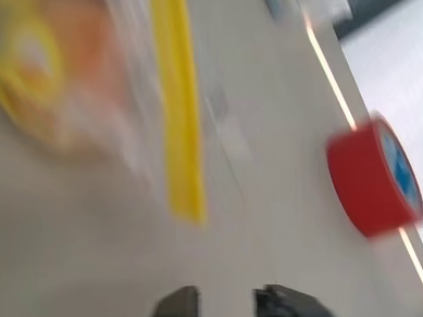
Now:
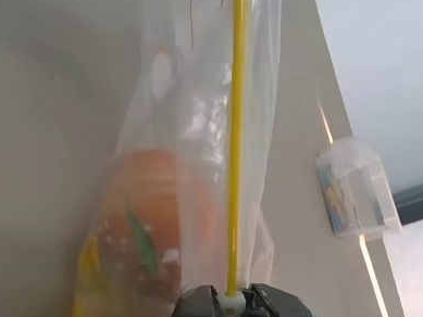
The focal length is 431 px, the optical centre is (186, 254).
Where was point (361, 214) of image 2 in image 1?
out of view
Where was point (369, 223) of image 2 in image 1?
[312, 6]
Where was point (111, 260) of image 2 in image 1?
out of view
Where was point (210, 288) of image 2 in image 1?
on the gripper
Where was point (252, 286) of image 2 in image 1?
on the gripper
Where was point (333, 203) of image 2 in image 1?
out of view
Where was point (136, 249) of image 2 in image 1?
out of view
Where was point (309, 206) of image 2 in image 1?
out of view
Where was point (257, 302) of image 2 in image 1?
on the gripper
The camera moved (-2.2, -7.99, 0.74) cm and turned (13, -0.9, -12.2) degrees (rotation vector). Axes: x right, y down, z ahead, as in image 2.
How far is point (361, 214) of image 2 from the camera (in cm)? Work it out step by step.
Same point in image 1: out of view, so can't triangulate
Estimated depth: about 45.2 cm
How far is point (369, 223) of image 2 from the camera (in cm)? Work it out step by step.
Same point in image 1: (312, 6)
Lens distortion: too large to triangulate
Estimated depth: about 44.6 cm
